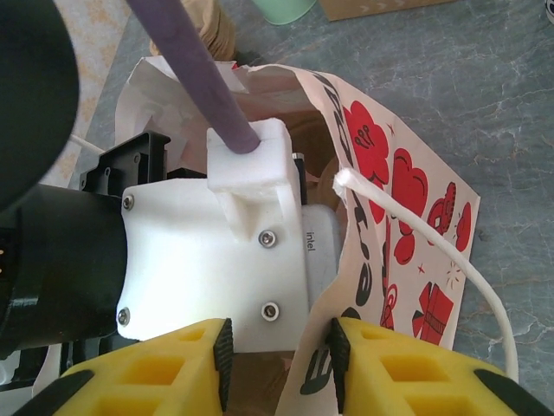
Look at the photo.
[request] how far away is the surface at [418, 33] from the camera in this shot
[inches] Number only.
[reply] 15.4
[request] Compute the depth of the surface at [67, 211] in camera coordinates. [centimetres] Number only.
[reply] 11.0
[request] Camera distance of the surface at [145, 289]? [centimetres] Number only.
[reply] 11.3
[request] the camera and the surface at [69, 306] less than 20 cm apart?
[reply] yes
